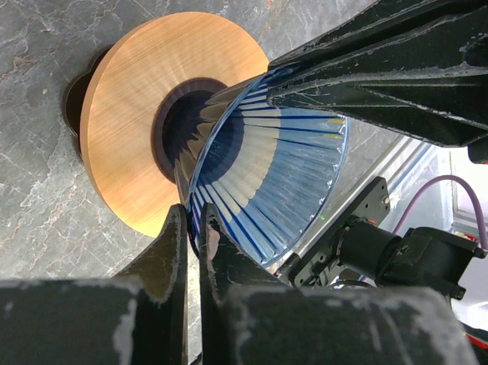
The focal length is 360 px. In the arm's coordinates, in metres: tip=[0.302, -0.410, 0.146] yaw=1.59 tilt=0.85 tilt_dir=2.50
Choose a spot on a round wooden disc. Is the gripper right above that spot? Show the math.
Round wooden disc: at (185, 46)
Where the gripper would land: (151, 187)
Offset right in the picture ≈ 0.021 m
Offset up in the picture ≈ 0.068 m
Picture right, in the arm's axes = (cos(yaw), sin(yaw)) = (cos(1.59), sin(1.59)) = (-0.019, 1.000)
Picture up, in the arm's axes = (-sin(yaw), cos(yaw)) = (-1.000, -0.019)
Move = offset right × picture right + offset up × picture up = 0.021 × (-0.019, 1.000) + 0.068 × (-1.000, -0.019) = (-0.068, 0.020) m
New position = tip + move = (0.302, -0.410) + (-0.068, 0.020) = (0.234, -0.390) m
Distance to move = √((-0.068)² + 0.020²) = 0.071 m
Lined up (within 0.02 m)? 0.071 ≥ 0.02, so no
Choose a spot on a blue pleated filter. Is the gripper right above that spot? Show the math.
Blue pleated filter: at (269, 162)
Where the gripper would land: (151, 187)
Offset right in the picture ≈ 0.060 m
Offset up in the picture ≈ 0.008 m
Picture right, in the arm's axes = (cos(yaw), sin(yaw)) = (cos(1.59), sin(1.59)) = (-0.019, 1.000)
Picture up, in the arm's axes = (-sin(yaw), cos(yaw)) = (-1.000, -0.019)
Move = offset right × picture right + offset up × picture up = 0.060 × (-0.019, 1.000) + 0.008 × (-1.000, -0.019) = (-0.009, 0.060) m
New position = tip + move = (0.302, -0.410) + (-0.009, 0.060) = (0.293, -0.350) m
Distance to move = √((-0.009)² + 0.060²) = 0.061 m
Lined up (within 0.02 m)? 0.061 ≥ 0.02, so no
